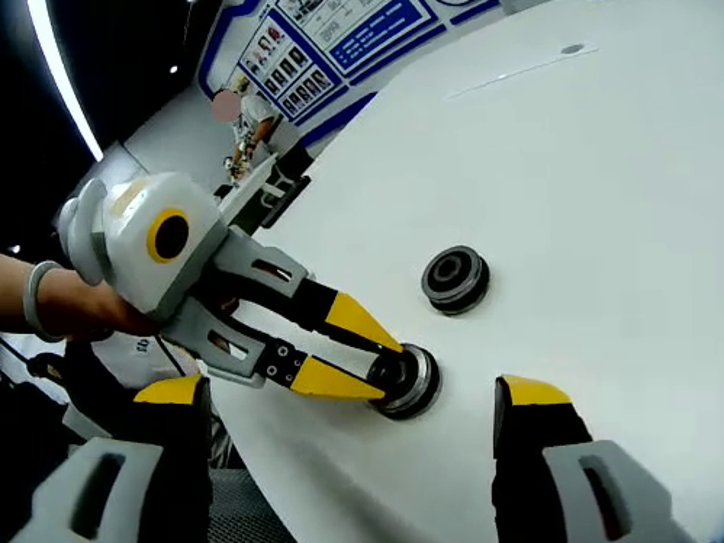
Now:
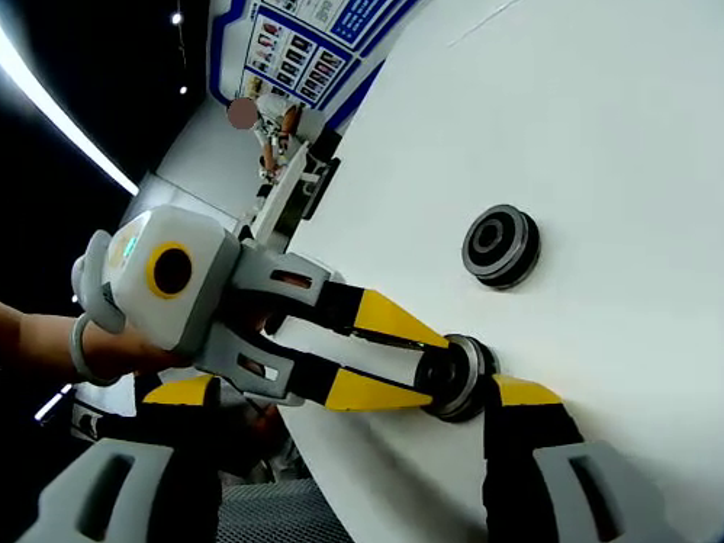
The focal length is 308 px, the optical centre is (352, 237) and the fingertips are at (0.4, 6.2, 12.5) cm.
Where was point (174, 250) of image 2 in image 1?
[179, 217]
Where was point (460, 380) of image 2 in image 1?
[409, 382]
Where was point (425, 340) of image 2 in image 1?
[385, 343]
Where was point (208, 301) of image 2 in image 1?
[191, 274]
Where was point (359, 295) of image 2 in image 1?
[333, 295]
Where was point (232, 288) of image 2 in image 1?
[213, 267]
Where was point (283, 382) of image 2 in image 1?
[252, 362]
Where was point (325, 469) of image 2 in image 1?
[259, 457]
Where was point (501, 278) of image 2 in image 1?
[451, 304]
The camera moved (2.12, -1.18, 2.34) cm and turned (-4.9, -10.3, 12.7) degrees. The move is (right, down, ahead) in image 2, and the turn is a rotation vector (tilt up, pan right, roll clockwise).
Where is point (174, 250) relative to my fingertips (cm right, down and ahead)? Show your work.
In image 1: (179, 217)
Lens distortion: large, but it has little effect on this depth
With the camera's turn undone = (179, 217) rotated by (4.9, 10.3, -12.7) degrees = (242, 223)
Disparity in x = 242 - 174 = 68 px
Pixels from centre = 242 - 352 = -110 px
Depth = (focal length × move right - pixels from centre × move ahead) / disparity = (308 × 2.12 - (-110) × 2.34) / 68 = (652.96 - (-257.4)) / 68 = 910.36 / 68 = 13.4 cm
Right of the camera ≈ -8.8 cm
Down from the camera ≈ 0.6 cm
From the fingertips = (right, down, depth) - fingertips = (-8.8, 0.6, 13.4) - (0.4, 6.2, 12.5) = (-9.2, -5.6, 0.9) cm
Between the fingers? no
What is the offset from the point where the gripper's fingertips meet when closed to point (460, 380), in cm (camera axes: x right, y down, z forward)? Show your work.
In image 1: (409, 382)
Lens distortion: too large to triangulate
Depth by eye ≈ 11.7 cm
Right of the camera ≈ 4.7 cm
Down from the camera ≈ 6.2 cm
From the fingertips = (right, down, depth) - fingertips = (4.7, 6.2, 11.7) - (0.4, 6.2, 12.5) = (4.3, 0.0, -0.8) cm
Between the fingers? maybe
